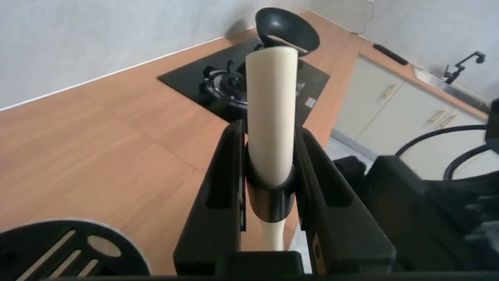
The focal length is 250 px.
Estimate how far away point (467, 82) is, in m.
1.843
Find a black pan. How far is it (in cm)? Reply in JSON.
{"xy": [288, 29], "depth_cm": 109.2}
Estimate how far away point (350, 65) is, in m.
1.371
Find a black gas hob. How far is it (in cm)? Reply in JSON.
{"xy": [226, 78], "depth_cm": 75.9}
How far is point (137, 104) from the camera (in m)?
0.574
